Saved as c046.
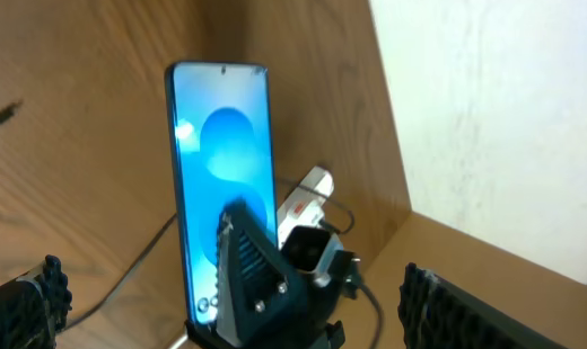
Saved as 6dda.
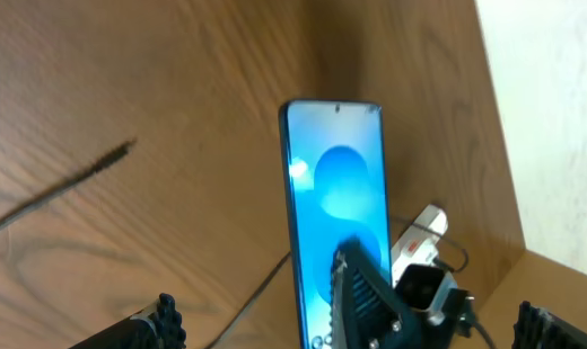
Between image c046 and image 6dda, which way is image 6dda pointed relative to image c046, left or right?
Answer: Left
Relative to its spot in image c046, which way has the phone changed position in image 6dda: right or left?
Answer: Right
